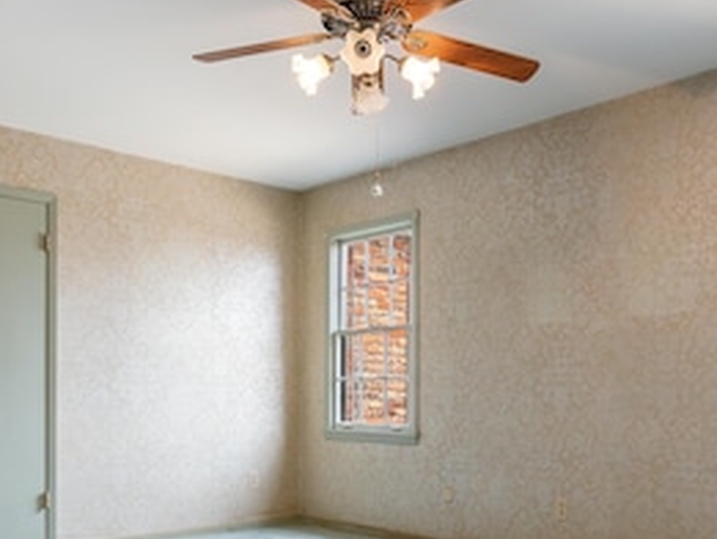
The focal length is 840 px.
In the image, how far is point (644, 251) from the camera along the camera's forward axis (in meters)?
4.52

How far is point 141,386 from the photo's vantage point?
5813 millimetres

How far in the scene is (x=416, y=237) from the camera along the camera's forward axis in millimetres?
5889

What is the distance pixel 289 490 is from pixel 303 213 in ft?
7.29

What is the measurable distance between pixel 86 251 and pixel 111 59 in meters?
1.71

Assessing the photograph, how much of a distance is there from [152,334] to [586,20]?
357 cm

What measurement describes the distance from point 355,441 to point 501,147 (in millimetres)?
2354

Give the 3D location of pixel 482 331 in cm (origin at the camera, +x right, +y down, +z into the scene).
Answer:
(81, 41, 534)

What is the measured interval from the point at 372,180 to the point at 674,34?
276 centimetres

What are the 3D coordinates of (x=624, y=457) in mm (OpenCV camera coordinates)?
(1474, 1041, 4422)

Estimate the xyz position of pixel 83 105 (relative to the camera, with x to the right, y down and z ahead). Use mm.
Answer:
(-1538, -889, 5029)

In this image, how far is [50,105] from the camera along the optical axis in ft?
16.6

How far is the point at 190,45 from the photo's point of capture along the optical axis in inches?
164

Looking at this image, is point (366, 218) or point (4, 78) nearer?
point (4, 78)

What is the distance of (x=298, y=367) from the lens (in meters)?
6.68

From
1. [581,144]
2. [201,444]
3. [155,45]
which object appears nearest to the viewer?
[155,45]

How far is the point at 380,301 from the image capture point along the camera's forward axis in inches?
246

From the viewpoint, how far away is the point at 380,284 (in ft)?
20.6

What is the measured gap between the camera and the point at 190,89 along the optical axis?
15.4 ft

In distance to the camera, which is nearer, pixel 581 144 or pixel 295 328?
pixel 581 144

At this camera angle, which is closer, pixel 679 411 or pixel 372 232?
pixel 679 411

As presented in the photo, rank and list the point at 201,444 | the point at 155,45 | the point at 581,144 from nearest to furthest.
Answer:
the point at 155,45
the point at 581,144
the point at 201,444

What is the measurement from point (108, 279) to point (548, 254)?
290 cm
